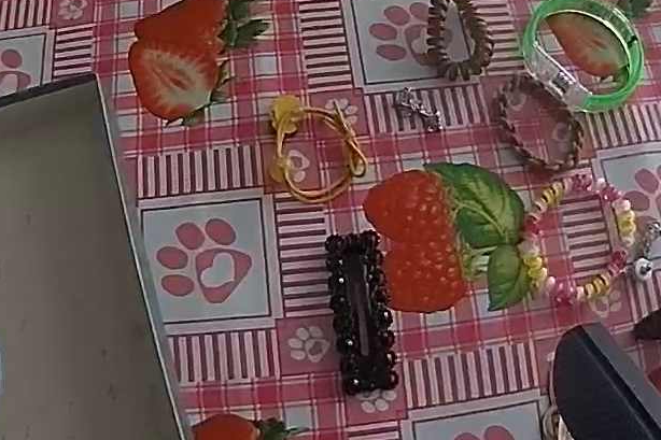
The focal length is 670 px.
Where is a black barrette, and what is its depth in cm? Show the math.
Pixel: (359, 308)
Edges: (350, 233), (373, 393)
Size in pixels = √((373 − 350)² + (393 − 233)²) = 162 px
Physical size ≈ 8.1 cm
Distance from the camera = focal length × physical size / size in pixels = 670 × 8.1 / 162 = 33.5 cm
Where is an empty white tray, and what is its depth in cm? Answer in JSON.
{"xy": [54, 367], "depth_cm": 31.3}
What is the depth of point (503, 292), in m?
0.319
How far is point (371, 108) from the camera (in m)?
0.367
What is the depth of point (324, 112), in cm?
36.0
